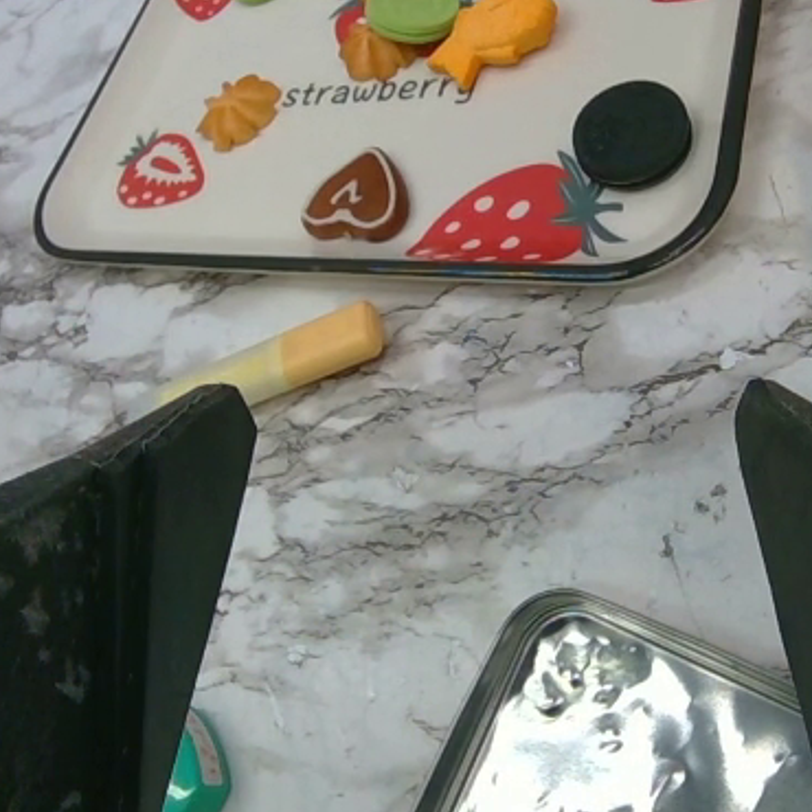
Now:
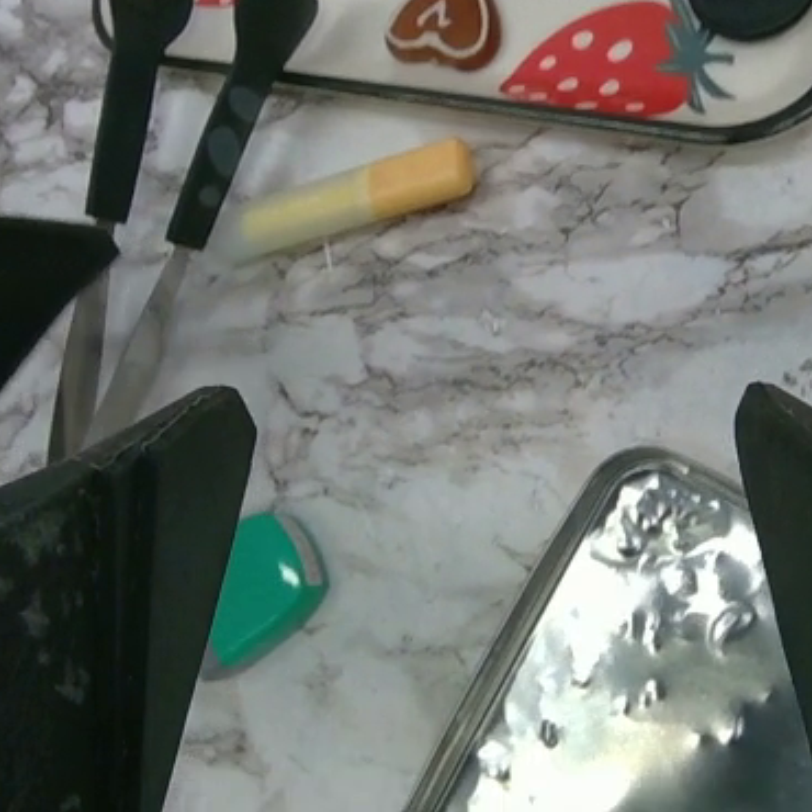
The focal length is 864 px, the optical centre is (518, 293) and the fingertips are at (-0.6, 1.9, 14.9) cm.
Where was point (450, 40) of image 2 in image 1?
[361, 214]
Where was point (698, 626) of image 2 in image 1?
[629, 789]
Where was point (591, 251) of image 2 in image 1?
[499, 398]
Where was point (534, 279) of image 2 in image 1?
[444, 432]
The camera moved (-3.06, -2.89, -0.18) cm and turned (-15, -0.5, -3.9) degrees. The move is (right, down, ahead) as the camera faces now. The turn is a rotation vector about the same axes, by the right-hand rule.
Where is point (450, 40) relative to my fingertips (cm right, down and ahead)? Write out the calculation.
Match in image 1: (361, 214)
Lens distortion: small
With the camera's turn undone = (361, 214) rotated by (15, 0.5, 3.9) degrees = (373, -36)
Parallax in x = 373 − 450 = -77 px
Pixels from centre = 373 − 518 = -145 px
Depth = (focal length × move right − pixels from centre × move ahead) ÷ parallax = (864 × (-3.06) − (-145) × (-0.18)) ÷ (-77) = (-2643.84 − 26.1) ÷ (-77) = -2669.94 ÷ (-77) = 34.7 cm
Right of the camera = (x − centre x) × depth ÷ focal length = (450 − 518) × 34.7 ÷ 864 = -2.7 cm
Down from the camera = (y − centre y) × depth ÷ focal length = (40 − 293) × 34.7 ÷ 864 = -10.2 cm
From the fingertips = (right, down, depth) − fingertips = (-2.7, -10.2, 34.7) − (-0.6, 1.9, 14.9) = (-2.1, -12.1, 19.8) cm
Would closing now pinch that exact spot? no
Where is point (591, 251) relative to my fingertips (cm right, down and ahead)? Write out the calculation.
Match in image 1: (499, 398)
Lens distortion: small
With the camera's turn undone = (499, 398) rotated by (15, 0.5, 3.9) degrees = (507, 169)
Parallax in x = 507 − 591 = -84 px
Pixels from centre = 507 − 518 = -11 px
Depth = (focal length × move right − pixels from centre × move ahead) ÷ parallax = (864 × (-3.06) − (-11) × (-0.18)) ÷ (-84) = (-2643.84 − 1.98) ÷ (-84) = -2645.82 ÷ (-84) = 31.5 cm
Right of the camera = (x − centre x) × depth ÷ focal length = (591 − 518) × 31.5 ÷ 864 = 2.7 cm
Down from the camera = (y − centre y) × depth ÷ focal length = (251 − 293) × 31.5 ÷ 864 = -1.5 cm
From the fingertips = (right, down, depth) − fingertips = (2.7, -1.5, 31.5) − (-0.6, 1.9, 14.9) = (3.3, -3.4, 16.6) cm
Would closing now pinch that exact spot? no
